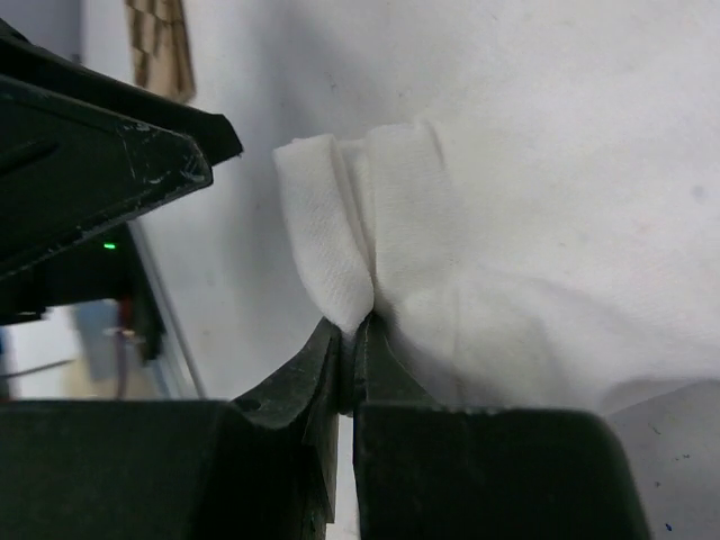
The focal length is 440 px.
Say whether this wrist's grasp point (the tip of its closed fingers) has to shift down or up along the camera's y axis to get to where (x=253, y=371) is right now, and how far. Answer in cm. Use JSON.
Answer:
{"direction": "down", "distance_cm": 3.8}

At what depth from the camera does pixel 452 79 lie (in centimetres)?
11.6

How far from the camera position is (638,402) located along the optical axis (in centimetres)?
9.0

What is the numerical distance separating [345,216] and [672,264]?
86 mm

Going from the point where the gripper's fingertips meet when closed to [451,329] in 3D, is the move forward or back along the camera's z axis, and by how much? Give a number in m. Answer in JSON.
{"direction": "back", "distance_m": 0.022}

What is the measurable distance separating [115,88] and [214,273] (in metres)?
0.138

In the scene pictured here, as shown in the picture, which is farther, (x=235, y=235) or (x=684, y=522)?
(x=235, y=235)

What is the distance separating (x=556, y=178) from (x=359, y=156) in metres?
0.063

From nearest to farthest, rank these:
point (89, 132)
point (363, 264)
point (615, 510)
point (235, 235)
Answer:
1. point (615, 510)
2. point (89, 132)
3. point (363, 264)
4. point (235, 235)

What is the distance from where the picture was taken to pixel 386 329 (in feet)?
0.459

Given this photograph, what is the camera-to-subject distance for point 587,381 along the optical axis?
98 millimetres

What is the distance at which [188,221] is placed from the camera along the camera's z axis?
0.290m

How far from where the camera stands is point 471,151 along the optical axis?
115 mm

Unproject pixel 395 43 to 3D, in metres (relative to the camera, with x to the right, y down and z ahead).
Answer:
(0.008, -0.066, 0.130)

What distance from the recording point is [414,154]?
0.422 ft

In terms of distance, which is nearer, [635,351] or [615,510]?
[615,510]

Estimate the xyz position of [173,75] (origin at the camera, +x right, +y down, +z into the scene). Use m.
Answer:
(-0.112, -0.110, 0.251)

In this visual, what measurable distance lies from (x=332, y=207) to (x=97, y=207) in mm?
64

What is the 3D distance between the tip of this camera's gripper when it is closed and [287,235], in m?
0.063

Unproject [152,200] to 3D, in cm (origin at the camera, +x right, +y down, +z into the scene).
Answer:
(-5.8, -1.8, 11.8)

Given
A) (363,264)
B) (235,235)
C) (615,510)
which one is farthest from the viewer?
(235,235)

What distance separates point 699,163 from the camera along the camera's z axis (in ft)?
0.256

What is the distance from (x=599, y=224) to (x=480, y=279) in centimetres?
3.5

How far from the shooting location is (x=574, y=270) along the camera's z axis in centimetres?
9.8

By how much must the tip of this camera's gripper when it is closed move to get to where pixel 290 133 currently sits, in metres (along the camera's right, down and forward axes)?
(-0.027, -0.073, 0.031)

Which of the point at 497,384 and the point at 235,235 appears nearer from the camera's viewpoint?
the point at 497,384

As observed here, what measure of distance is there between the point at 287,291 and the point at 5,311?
10.93 inches
